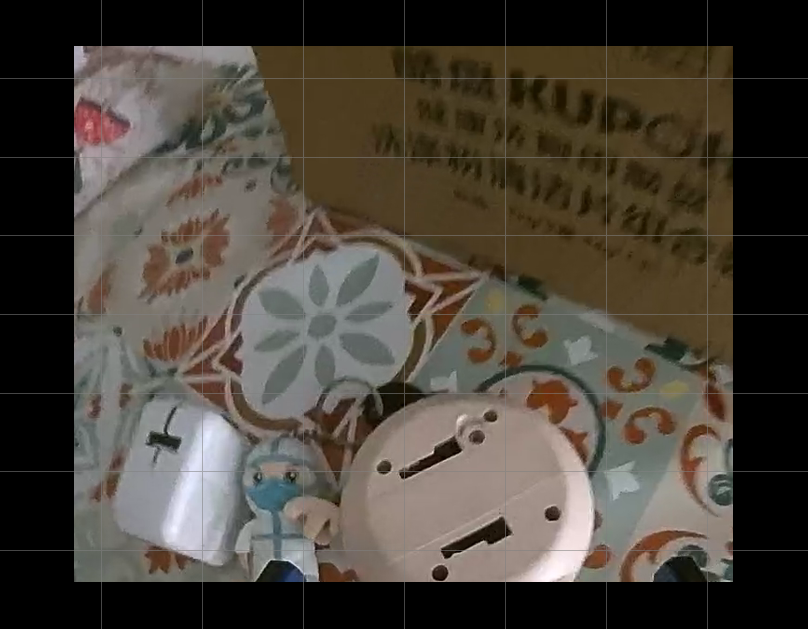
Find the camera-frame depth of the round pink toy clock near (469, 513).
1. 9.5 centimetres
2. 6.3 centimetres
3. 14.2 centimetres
3. 14.2 centimetres
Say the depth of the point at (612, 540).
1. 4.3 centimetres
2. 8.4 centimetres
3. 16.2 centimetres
3. 16.2 centimetres
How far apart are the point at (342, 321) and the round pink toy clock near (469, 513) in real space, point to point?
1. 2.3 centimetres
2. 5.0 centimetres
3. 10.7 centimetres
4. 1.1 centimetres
3. 10.7 centimetres
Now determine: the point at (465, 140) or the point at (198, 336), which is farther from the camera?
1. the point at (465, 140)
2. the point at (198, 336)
2. the point at (198, 336)
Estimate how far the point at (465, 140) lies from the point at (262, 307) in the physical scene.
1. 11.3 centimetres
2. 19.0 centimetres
1. 11.3 centimetres
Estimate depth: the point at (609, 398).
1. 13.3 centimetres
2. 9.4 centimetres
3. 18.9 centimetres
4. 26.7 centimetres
3. 18.9 centimetres
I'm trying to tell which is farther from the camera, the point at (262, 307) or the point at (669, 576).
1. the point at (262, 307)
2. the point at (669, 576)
1. the point at (262, 307)
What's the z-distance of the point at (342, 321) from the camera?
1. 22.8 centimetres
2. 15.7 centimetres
1. 22.8 centimetres
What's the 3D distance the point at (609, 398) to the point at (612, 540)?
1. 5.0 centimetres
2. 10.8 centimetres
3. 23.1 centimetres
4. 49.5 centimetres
1. 5.0 centimetres
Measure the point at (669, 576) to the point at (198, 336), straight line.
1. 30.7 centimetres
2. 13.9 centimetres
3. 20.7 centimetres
3. 20.7 centimetres
